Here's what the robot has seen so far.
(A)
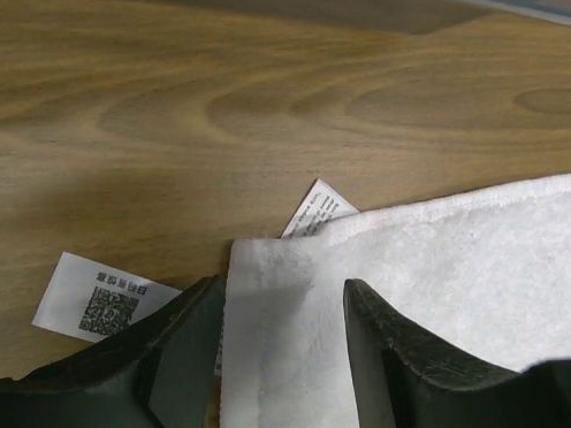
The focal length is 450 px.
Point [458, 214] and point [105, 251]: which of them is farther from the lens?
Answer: Point [458, 214] lies farther out.
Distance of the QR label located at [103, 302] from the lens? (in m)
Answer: Maybe 0.149 m.
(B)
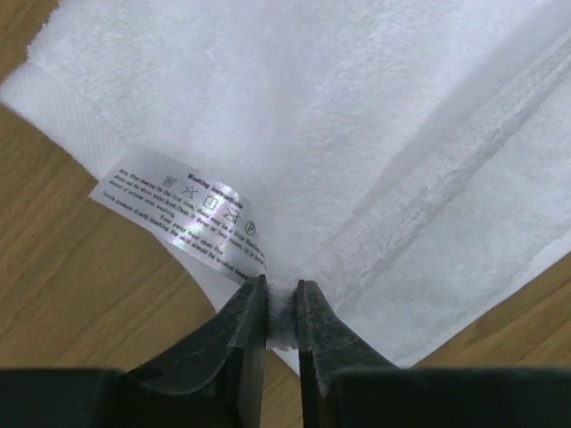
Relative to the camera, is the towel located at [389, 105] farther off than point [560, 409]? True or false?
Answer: true
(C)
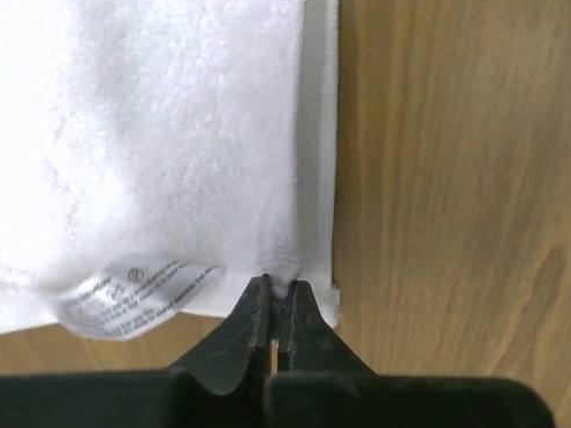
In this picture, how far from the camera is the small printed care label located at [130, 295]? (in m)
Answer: Around 0.169 m.
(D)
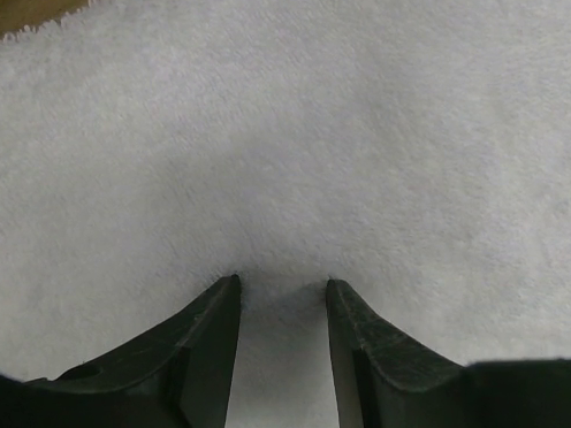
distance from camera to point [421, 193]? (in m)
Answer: 0.149 m from the camera.
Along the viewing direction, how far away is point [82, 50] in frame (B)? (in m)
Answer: Estimated at 0.197 m.
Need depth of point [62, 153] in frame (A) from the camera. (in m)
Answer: Looks like 0.146 m.
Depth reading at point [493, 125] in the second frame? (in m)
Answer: Depth: 0.176 m.
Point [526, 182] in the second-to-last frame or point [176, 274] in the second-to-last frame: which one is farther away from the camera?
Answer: Point [176, 274] in the second-to-last frame is farther.
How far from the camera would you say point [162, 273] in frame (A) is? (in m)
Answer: Approximately 0.157 m.
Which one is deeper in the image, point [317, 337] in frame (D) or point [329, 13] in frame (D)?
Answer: Point [317, 337] in frame (D) is further.
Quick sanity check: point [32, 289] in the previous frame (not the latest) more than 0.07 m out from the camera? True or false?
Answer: true
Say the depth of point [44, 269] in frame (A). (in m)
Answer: Its depth is about 0.143 m.
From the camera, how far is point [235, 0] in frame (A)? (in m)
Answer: About 0.167 m.
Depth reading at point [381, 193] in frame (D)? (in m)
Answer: About 0.149 m from the camera.
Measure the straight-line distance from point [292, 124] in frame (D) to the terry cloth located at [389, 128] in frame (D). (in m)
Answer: It comes to 0.031 m.
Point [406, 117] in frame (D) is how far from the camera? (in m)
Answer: About 0.144 m from the camera.
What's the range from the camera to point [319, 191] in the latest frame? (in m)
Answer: Close to 0.148 m.
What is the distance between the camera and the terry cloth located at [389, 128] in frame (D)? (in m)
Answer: About 0.144 m.
